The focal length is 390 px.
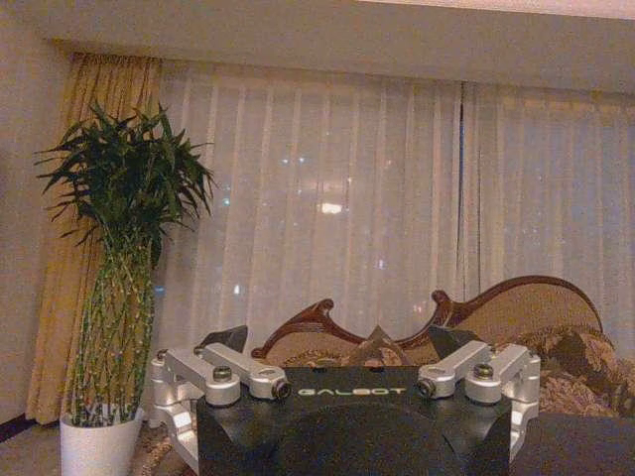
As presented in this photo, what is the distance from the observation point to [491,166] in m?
2.696

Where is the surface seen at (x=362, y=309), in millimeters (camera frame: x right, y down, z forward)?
(286, 435, 2564)

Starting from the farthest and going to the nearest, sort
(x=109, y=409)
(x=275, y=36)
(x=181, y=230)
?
1. (x=181, y=230)
2. (x=275, y=36)
3. (x=109, y=409)

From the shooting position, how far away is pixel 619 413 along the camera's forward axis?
5.163 ft

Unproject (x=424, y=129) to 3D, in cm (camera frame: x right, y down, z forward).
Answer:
(72.2, -78.2, 268.2)

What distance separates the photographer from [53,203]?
2465 millimetres

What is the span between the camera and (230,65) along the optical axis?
8.847 ft

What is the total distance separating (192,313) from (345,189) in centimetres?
129.1

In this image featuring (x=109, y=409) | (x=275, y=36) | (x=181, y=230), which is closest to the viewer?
(x=109, y=409)

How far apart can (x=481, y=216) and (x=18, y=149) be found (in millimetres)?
2864

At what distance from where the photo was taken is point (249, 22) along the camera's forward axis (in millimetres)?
2037

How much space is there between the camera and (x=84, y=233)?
7.956 ft

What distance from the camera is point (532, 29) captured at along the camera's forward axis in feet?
6.320

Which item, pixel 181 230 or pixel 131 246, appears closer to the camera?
pixel 131 246

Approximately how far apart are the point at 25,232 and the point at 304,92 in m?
1.928

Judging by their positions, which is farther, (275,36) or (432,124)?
(432,124)

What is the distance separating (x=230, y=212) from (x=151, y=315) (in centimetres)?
93.3

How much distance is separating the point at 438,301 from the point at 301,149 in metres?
1.358

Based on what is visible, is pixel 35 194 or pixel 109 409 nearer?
pixel 109 409

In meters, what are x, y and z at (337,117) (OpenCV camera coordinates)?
(0.130, -0.861, 2.678)

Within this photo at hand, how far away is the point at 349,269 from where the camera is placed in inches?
101.77

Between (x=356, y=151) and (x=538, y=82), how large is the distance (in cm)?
122.4

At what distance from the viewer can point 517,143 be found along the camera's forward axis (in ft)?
8.915
